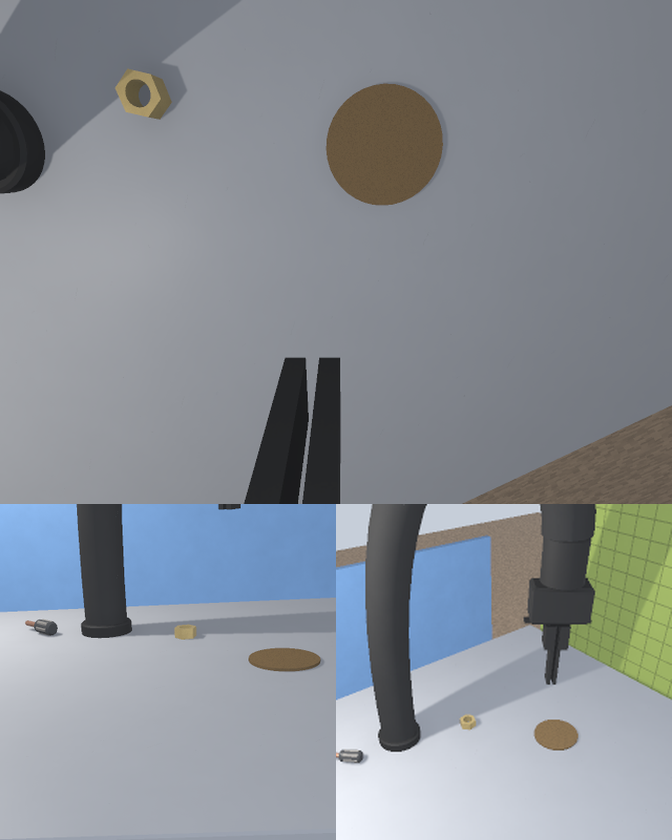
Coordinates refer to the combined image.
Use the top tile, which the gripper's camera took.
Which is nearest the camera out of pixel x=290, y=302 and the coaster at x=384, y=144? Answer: the coaster at x=384, y=144
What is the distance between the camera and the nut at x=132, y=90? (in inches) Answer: 10.6 in
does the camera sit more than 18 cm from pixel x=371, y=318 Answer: yes
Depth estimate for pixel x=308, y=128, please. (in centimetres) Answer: 27.8 cm
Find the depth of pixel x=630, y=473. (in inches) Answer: 57.2 in
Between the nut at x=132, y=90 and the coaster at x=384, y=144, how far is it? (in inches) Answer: 8.3 in
